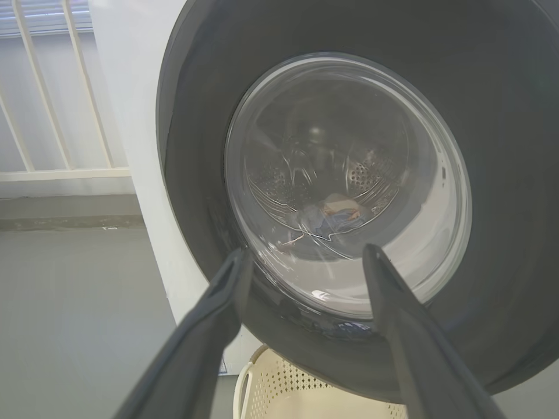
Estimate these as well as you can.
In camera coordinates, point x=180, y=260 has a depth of 49.8 centimeters.
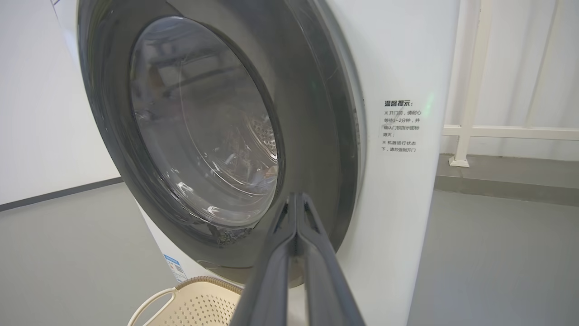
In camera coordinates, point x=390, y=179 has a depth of 19.5 centimeters.
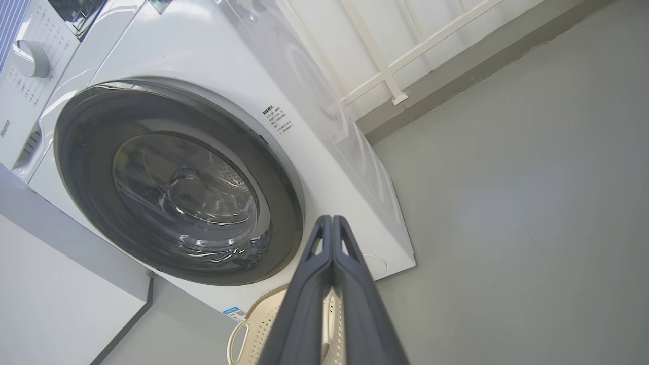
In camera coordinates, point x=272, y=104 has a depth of 36.8 centimeters.
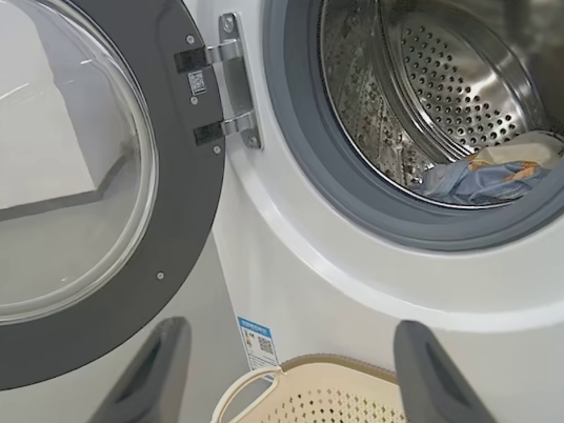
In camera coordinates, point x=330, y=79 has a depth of 57.7 centimeters.
